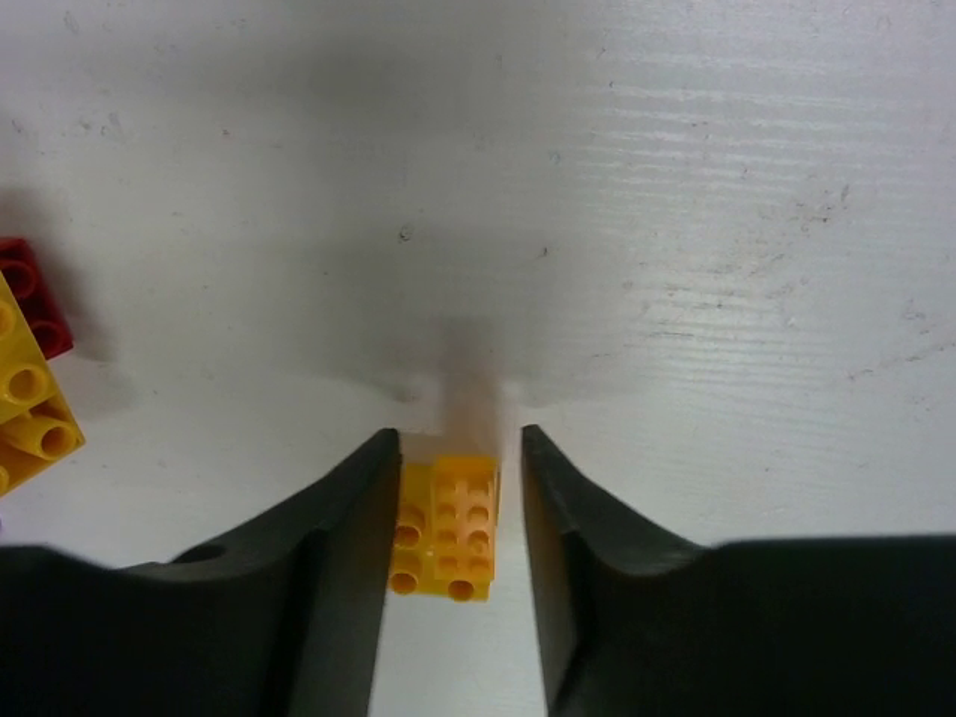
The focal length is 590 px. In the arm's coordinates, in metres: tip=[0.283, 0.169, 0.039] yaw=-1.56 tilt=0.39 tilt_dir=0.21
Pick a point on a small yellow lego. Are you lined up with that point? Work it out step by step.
Small yellow lego: at (444, 523)
Going straight down, the gripper lands at: (466, 404)
Offset right in the image ≈ -0.005 m
Offset up in the image ≈ -0.025 m
Image right, in the arm's axes = (cos(yaw), sin(yaw)) = (cos(-1.56), sin(-1.56)) = (0.011, -1.000)
Image up, in the arm's axes = (-sin(yaw), cos(yaw)) = (1.000, 0.011)
Move = offset right × image right + offset up × image up = -0.005 × (0.011, -1.000) + (-0.025) × (1.000, 0.011) = (-0.025, 0.005) m
Goal = tip + move = (0.283, 0.169) + (-0.025, 0.005) = (0.258, 0.174) m
Distance to move = √((-0.025)² + 0.005²) = 0.025 m
Lined up (within 0.02 m)? 0.025 ≥ 0.02, so no
